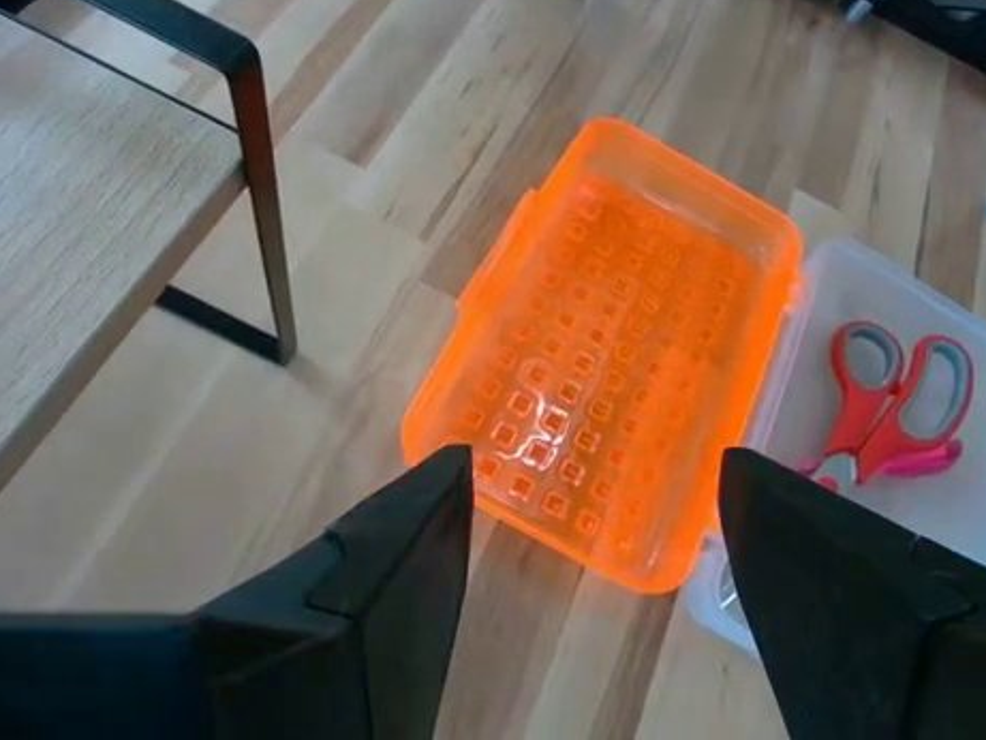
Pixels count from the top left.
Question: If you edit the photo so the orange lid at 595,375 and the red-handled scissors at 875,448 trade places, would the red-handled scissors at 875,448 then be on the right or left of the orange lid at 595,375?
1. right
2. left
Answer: 2. left

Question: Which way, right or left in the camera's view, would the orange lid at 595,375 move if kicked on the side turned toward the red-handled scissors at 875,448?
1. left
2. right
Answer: 1. left

